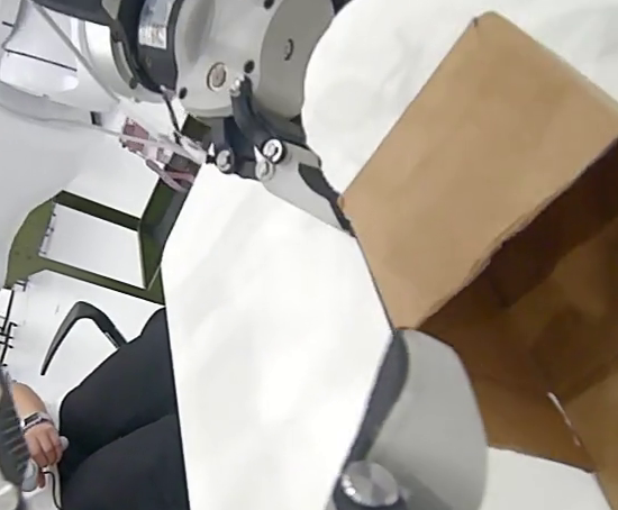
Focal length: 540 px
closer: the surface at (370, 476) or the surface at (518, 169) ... the surface at (370, 476)
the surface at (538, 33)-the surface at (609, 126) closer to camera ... the surface at (609, 126)
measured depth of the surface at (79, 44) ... 285 millimetres
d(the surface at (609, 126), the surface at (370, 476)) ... 109 millimetres
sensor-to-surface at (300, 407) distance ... 358 millimetres
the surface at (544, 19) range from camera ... 292 millimetres
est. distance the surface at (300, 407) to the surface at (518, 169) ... 238 millimetres
